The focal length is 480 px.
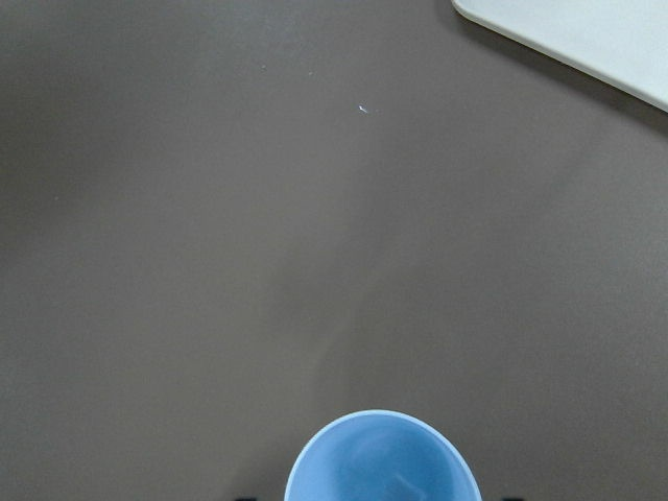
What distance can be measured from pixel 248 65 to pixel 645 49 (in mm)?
272

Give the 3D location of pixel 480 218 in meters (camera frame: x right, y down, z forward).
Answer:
(0.089, -0.019, 0.297)

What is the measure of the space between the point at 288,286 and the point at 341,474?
0.114 meters

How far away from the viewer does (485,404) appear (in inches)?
10.40

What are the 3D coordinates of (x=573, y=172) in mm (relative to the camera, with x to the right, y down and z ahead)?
(146, -47, 296)

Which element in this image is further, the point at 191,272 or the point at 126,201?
the point at 126,201

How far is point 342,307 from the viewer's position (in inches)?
11.60

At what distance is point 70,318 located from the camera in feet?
1.064

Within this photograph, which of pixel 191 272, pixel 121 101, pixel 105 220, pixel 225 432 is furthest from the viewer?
pixel 121 101

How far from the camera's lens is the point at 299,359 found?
0.289 meters

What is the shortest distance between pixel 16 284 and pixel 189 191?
14.0cm

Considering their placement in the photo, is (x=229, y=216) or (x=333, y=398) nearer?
(x=333, y=398)

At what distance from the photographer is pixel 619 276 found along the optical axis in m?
0.273

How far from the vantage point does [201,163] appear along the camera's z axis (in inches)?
13.60

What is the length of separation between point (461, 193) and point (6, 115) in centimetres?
36.8

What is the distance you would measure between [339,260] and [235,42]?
199 millimetres

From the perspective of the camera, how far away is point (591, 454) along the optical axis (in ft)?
0.814

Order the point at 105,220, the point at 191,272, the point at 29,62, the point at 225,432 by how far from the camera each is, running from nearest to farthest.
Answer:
1. the point at 225,432
2. the point at 191,272
3. the point at 105,220
4. the point at 29,62

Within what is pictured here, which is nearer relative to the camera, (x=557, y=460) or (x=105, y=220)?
(x=557, y=460)

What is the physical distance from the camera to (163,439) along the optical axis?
11.35 inches

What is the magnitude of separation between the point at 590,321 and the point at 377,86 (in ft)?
0.671

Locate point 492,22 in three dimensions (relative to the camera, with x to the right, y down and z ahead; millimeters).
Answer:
(108, -156, 332)

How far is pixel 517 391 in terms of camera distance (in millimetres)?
263
